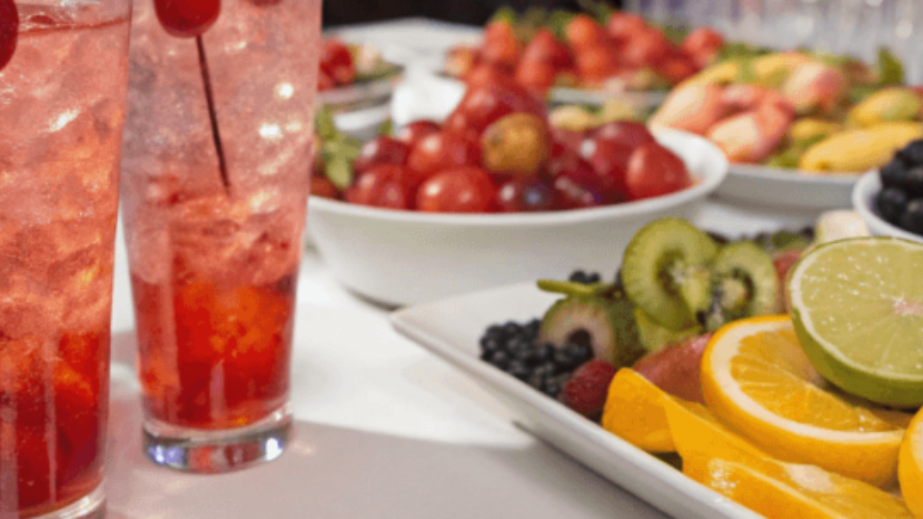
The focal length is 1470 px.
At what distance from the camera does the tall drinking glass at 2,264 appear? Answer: 37.9 cm
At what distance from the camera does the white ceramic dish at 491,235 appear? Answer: 53.3 cm
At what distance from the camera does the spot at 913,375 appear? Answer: 39.6 cm
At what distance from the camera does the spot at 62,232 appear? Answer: 38.6 cm
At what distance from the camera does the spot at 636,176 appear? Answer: 58.8 cm
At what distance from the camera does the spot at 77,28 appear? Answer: 37.3 cm
